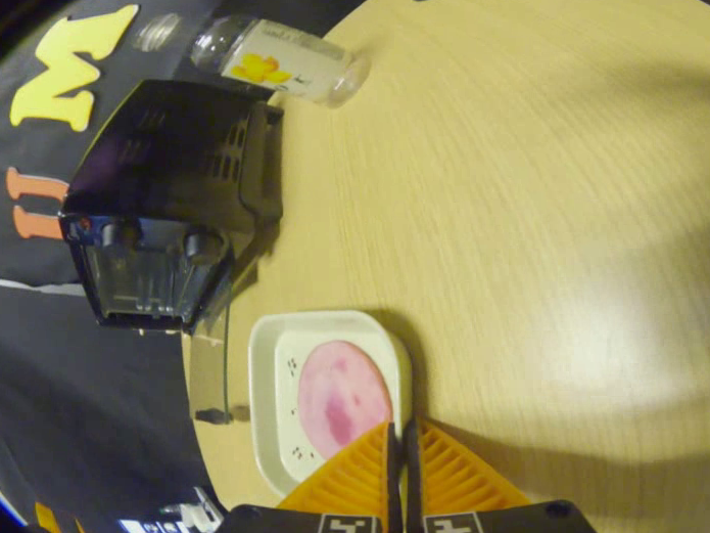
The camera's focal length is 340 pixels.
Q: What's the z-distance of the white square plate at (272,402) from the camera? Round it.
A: approximately 0.23 meters
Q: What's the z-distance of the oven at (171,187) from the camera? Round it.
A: approximately 0.22 meters
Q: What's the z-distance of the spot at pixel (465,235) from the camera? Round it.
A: approximately 0.13 meters
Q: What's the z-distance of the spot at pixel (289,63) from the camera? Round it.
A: approximately 0.18 meters
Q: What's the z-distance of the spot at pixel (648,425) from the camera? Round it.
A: approximately 0.06 meters
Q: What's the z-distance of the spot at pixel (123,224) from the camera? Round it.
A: approximately 0.19 meters
